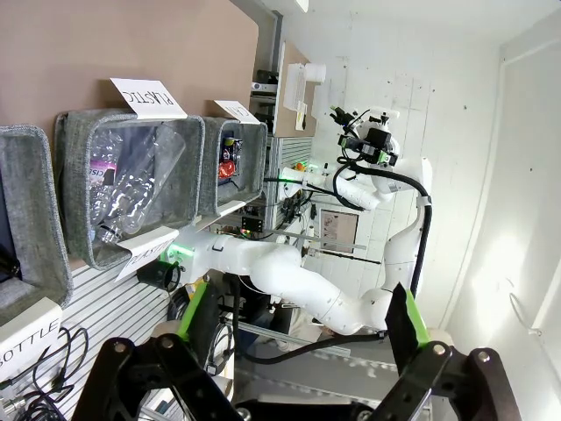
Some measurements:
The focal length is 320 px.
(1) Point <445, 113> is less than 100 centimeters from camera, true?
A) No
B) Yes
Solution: A) No
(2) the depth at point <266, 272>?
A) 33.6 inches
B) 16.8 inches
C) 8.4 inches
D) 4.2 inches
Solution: A) 33.6 inches
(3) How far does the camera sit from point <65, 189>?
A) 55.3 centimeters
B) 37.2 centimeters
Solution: B) 37.2 centimeters
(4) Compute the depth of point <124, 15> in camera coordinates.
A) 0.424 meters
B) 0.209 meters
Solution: A) 0.424 meters
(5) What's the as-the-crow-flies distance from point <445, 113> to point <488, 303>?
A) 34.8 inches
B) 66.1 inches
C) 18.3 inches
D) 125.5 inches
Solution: B) 66.1 inches
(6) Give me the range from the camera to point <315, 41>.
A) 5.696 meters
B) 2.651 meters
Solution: B) 2.651 meters
